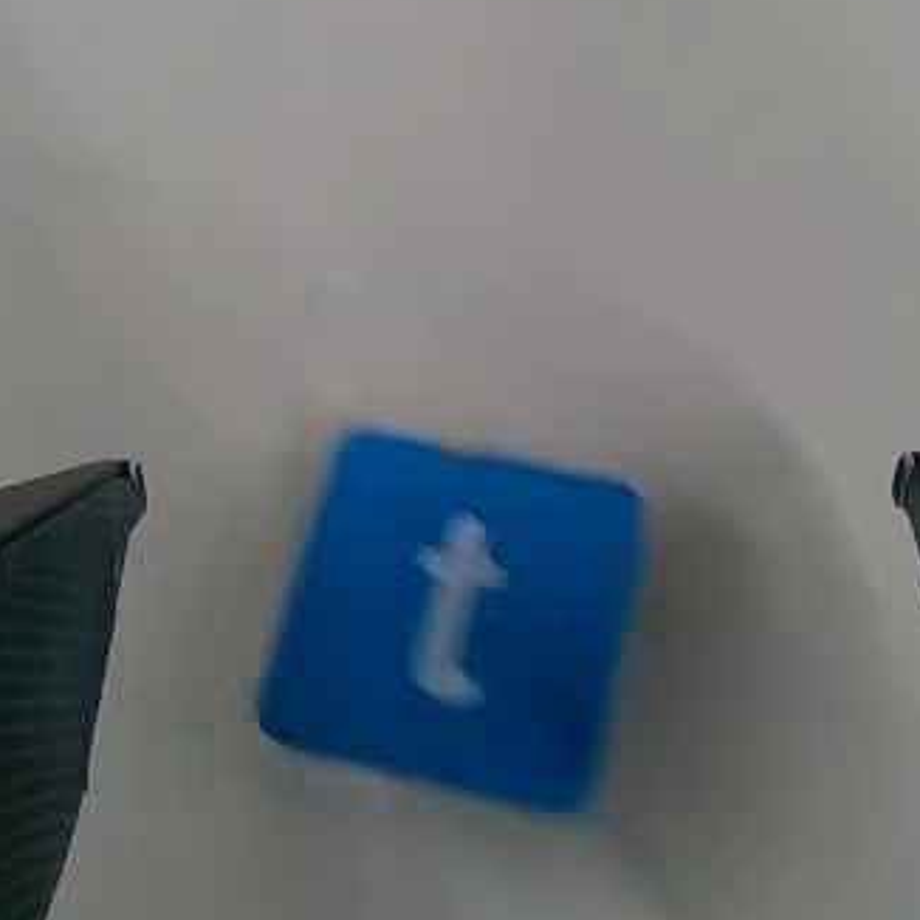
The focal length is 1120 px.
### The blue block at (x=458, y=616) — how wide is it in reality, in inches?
about 1.2 in

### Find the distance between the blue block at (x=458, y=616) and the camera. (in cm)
about 10.2 cm

